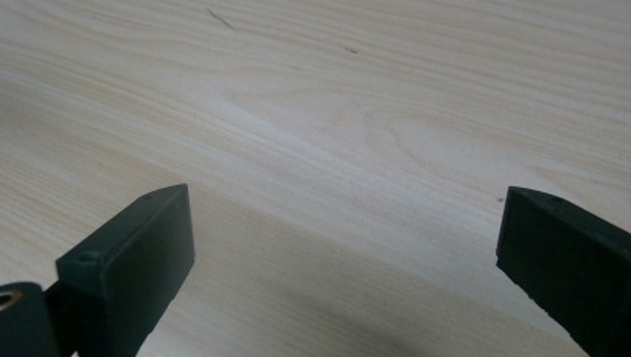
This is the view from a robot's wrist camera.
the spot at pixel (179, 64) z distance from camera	7.9 in
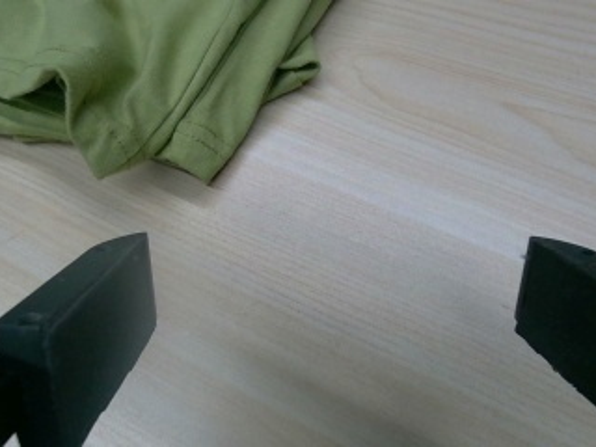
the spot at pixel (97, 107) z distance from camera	5.6 in
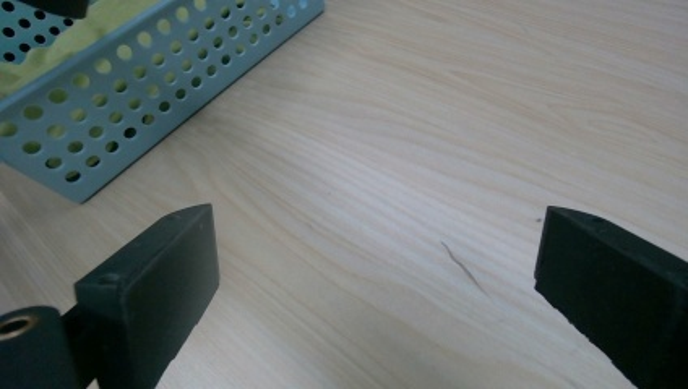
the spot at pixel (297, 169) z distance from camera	9.4 in
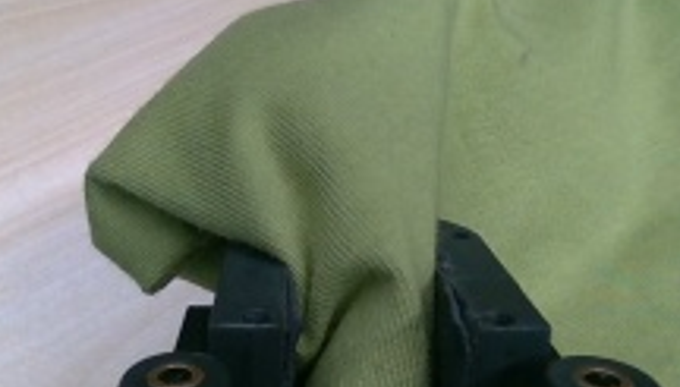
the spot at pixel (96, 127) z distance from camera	9.1 in
